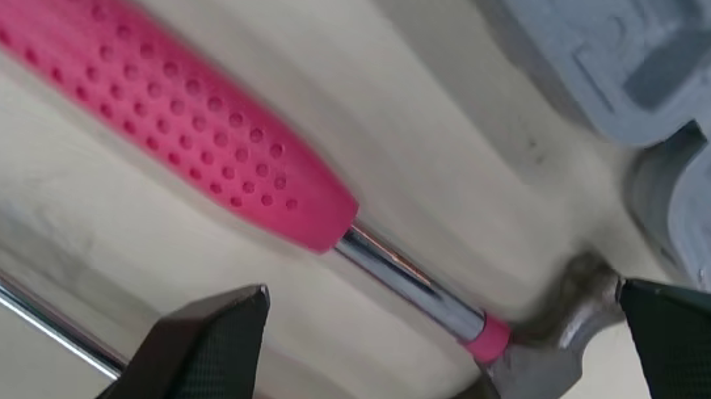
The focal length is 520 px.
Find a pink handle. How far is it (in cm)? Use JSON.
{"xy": [43, 8], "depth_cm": 8.5}
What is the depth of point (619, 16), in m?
0.11
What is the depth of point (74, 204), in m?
0.10
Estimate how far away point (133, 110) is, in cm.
9.4
